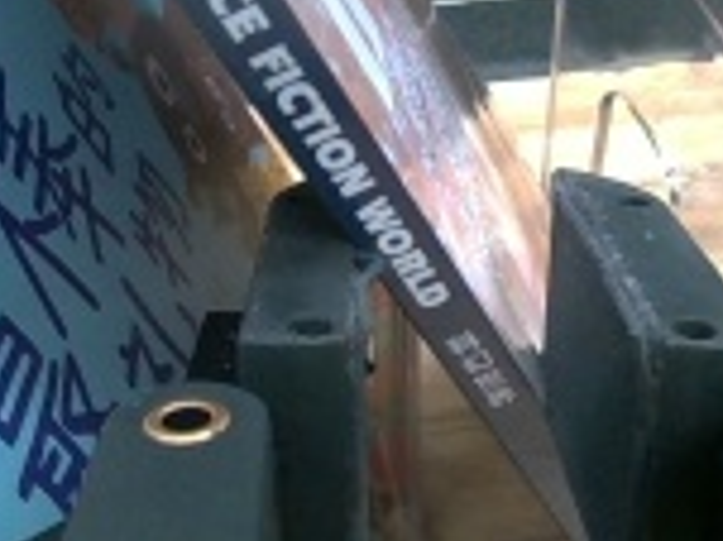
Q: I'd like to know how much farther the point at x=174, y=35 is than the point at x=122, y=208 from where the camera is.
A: The gap is 73 millimeters.
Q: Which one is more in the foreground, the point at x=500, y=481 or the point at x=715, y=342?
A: The point at x=715, y=342 is nearer the lens.
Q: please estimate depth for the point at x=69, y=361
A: 142 millimeters.
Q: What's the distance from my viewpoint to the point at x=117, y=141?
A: That's 190 millimeters.
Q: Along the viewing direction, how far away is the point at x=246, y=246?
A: 241 millimeters from the camera.
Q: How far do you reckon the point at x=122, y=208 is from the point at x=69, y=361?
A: Estimated: 44 millimeters.
